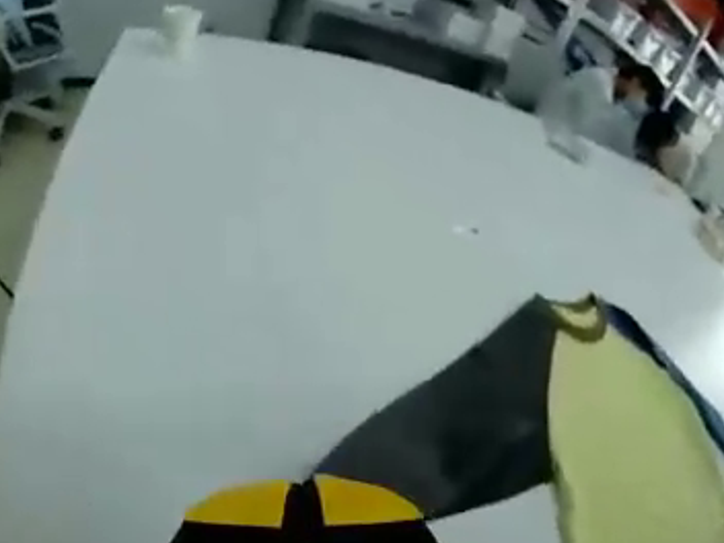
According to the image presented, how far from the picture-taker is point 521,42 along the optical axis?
1.887 m

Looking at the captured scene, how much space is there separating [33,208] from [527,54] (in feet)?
7.499

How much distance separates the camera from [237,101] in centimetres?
56.8

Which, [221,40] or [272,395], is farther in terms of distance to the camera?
[221,40]

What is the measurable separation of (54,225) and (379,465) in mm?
325

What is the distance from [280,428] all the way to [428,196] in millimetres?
376

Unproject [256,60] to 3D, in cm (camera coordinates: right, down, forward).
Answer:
(-18.3, -38.5, 71.2)

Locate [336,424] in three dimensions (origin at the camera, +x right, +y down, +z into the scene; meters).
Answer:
(-0.016, 0.104, 0.285)

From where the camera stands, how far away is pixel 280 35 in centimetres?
216.3

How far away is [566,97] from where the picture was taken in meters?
1.643

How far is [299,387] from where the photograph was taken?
0.294 metres

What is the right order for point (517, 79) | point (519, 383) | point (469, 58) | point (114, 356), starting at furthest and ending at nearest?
point (469, 58), point (517, 79), point (519, 383), point (114, 356)

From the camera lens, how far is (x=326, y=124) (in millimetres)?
603

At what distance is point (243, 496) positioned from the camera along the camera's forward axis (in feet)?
0.300

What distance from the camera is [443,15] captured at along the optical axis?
6.887ft

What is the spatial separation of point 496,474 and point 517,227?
15.05 inches

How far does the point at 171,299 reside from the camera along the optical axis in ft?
1.000

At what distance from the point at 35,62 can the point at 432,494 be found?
5.871 ft

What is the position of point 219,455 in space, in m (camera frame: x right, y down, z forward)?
(-0.085, 0.112, 0.239)

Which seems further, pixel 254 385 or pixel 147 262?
pixel 147 262

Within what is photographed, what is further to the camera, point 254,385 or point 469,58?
point 469,58

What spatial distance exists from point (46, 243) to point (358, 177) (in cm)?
35.5

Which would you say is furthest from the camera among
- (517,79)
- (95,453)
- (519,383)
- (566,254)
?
(517,79)
